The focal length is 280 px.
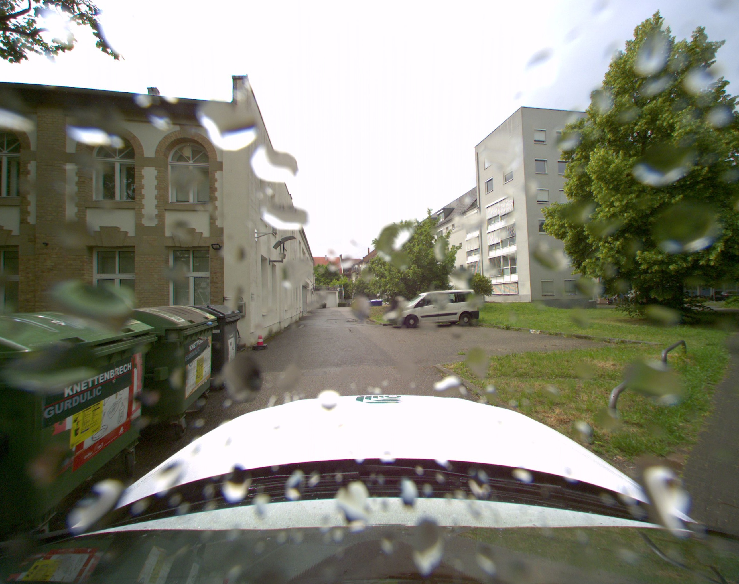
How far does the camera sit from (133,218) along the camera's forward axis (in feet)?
28.2

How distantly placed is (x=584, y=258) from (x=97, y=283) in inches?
794

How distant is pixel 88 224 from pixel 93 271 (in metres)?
1.38

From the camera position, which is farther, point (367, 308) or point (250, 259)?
point (367, 308)

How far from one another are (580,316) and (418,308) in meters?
9.78

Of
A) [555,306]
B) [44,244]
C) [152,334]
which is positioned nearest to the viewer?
[152,334]

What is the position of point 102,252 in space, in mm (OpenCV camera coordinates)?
(-8774, -1197, 8905)

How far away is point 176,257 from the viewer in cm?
941

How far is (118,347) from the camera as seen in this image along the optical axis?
221 centimetres

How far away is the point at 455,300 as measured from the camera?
14.8 metres

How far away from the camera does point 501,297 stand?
1228 inches

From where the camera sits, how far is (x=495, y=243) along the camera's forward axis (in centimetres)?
3202

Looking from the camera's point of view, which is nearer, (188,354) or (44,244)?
(188,354)

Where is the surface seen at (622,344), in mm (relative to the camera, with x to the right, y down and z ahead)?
(5798, 1233, 6458)

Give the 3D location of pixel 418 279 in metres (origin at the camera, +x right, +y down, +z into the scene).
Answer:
(3.52, -0.85, 22.13)

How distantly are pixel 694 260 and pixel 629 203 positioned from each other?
3046mm

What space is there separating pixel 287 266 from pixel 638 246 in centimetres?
1760

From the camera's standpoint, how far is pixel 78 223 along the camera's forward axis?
27.1 ft

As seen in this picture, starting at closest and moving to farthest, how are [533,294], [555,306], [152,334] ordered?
[152,334] → [555,306] → [533,294]

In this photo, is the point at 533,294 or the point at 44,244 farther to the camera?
the point at 533,294

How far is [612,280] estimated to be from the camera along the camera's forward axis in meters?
12.6

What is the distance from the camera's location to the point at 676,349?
19.4ft

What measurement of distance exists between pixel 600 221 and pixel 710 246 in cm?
362
